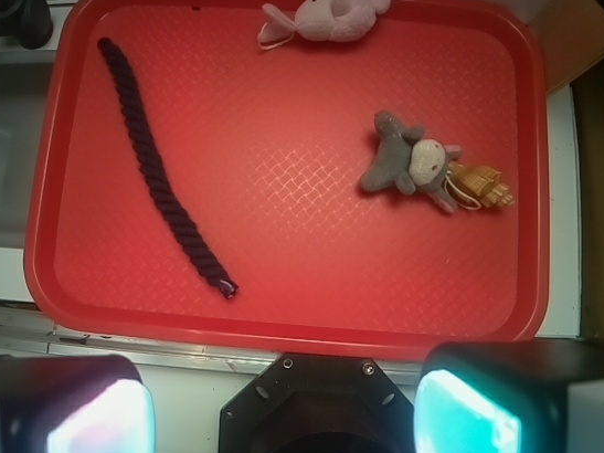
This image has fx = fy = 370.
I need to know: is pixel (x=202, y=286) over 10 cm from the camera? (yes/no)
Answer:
yes
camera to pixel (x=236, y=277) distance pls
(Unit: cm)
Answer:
In this image, the depth of pixel (x=236, y=277) is roughly 28.7 cm.
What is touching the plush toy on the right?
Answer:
It is a spiral seashell.
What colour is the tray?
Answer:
The tray is red.
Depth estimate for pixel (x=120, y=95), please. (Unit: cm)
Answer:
The camera sees pixel (x=120, y=95) at a depth of 29.9 cm.
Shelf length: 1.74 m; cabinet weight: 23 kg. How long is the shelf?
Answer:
1.74 m
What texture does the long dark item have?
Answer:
It has a twisted, ridged texture.
